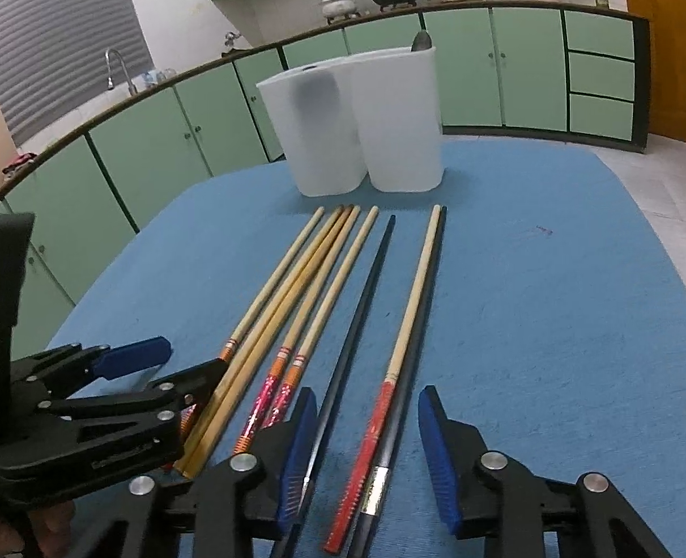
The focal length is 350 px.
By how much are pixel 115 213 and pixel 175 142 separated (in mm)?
434

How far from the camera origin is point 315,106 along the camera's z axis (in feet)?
0.855

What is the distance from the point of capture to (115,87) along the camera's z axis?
1.440m

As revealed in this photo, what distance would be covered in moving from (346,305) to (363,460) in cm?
9.6

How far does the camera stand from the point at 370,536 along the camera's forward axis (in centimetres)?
10.2

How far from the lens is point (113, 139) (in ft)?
3.744

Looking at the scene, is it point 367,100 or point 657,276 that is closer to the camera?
point 657,276

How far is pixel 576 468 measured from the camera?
9.6 cm

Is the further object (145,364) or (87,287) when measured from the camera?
(87,287)

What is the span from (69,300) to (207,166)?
912 millimetres

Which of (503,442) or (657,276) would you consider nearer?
(503,442)

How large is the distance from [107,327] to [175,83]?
1547mm

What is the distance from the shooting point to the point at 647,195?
985mm

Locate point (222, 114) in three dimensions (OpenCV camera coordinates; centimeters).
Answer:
(-64.1, -87.0, 160.9)

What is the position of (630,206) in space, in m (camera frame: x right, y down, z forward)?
(0.231, -0.065, 0.206)

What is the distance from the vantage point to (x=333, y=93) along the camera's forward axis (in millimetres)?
252

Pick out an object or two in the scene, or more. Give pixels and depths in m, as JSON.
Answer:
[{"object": "red-handled chopstick", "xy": [362, 465], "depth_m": 0.124}]

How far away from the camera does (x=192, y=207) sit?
16.72 inches
